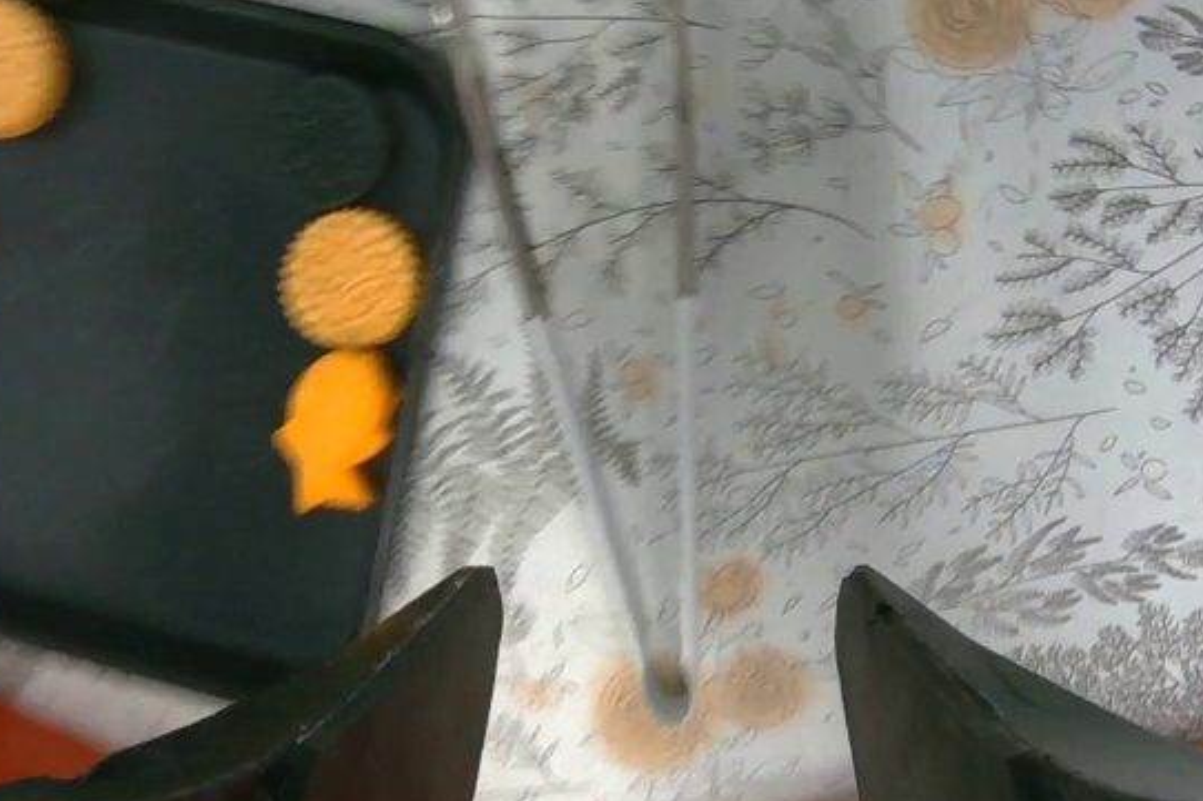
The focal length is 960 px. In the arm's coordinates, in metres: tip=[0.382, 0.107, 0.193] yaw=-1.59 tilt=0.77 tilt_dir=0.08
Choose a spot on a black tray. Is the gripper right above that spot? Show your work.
Black tray: at (3, 467)
Where the gripper would land: (724, 462)
Gap right in the picture ~ -0.278 m
Gap up in the picture ~ -0.001 m
Picture right, in the arm's axes = (cos(yaw), sin(yaw)) = (cos(-1.59), sin(-1.59)) = (-0.019, -1.000)
Picture up, in the arm's axes = (-sin(yaw), cos(yaw)) = (1.000, -0.019)
Move = gap right * picture right + gap up * picture up = -0.278 * (-0.019, -1.000) + (-0.001) * (1.000, -0.019) = (0.004, 0.278) m
Goal = tip + move = (0.382, 0.107) + (0.004, 0.278) = (0.386, 0.385) m
Distance to move = sqrt(0.004**2 + 0.278**2) = 0.278 m
Lined up (within 0.02 m)? 0.278 >= 0.02, so no
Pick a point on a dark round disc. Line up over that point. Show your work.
Dark round disc: at (329, 114)
Where the gripper would land: (724, 462)
Gap right in the picture ~ -0.134 m
Gap up in the picture ~ 0.121 m
Picture right, in the arm's axes = (cos(yaw), sin(yaw)) = (cos(-1.59), sin(-1.59)) = (-0.019, -1.000)
Picture up, in the arm's axes = (-sin(yaw), cos(yaw)) = (1.000, -0.019)
Move = gap right * picture right + gap up * picture up = -0.134 * (-0.019, -1.000) + 0.121 * (1.000, -0.019) = (0.124, 0.132) m
Goal = tip + move = (0.382, 0.107) + (0.124, 0.132) = (0.506, 0.239) m
Distance to move = sqrt(0.124**2 + 0.132**2) = 0.181 m
Lined up to begin with (within 0.02 m)? 0.181 >= 0.02, so no
